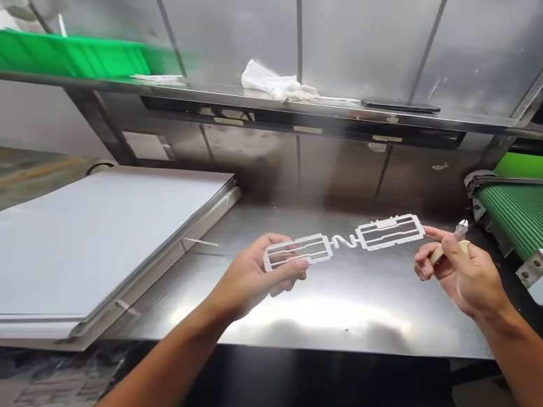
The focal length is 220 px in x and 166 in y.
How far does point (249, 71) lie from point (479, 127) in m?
0.50

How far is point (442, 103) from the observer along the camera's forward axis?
410mm

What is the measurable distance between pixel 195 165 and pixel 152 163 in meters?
0.14

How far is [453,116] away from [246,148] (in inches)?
22.21

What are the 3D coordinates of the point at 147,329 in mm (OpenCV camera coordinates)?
(-183, 269, 465)

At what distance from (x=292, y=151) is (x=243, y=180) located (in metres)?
0.23

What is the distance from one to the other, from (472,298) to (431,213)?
0.51m

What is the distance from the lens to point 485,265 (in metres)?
0.20

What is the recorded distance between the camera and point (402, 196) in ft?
2.06

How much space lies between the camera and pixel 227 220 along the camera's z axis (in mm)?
714

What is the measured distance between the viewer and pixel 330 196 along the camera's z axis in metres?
0.74

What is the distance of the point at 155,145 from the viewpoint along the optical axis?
2.561 ft

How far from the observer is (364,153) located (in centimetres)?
57.6

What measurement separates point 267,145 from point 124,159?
46.4 centimetres

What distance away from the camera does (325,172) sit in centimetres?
67.4

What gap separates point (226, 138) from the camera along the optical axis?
69.4 centimetres

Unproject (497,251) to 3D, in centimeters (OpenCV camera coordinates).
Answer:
(58.8, 18.0, 44.1)

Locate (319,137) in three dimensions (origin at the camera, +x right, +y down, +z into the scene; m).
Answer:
(0.127, -0.240, 0.590)
